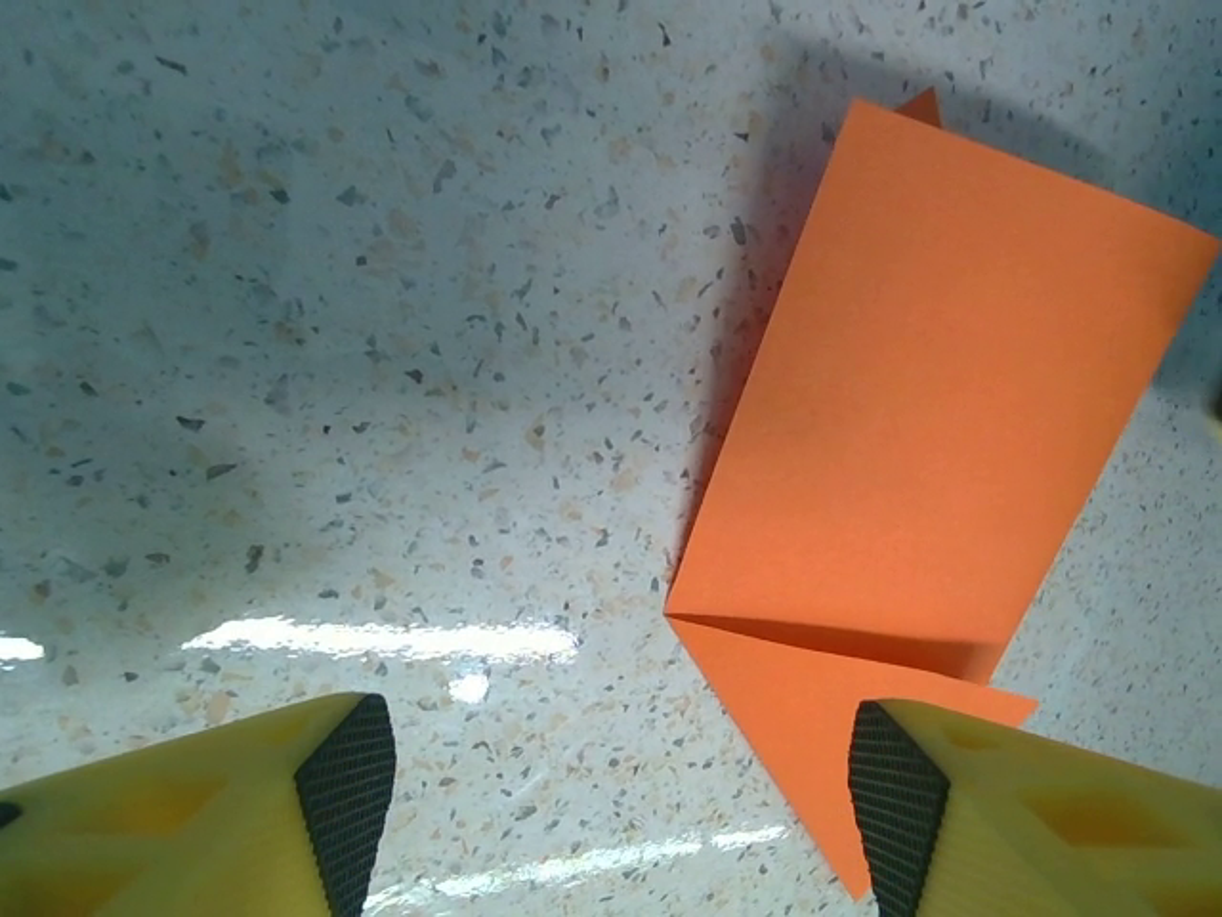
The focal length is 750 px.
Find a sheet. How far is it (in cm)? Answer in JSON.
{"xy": [936, 421], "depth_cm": 14.8}
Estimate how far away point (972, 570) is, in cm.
16.8
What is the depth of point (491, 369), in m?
0.119
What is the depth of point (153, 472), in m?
0.100
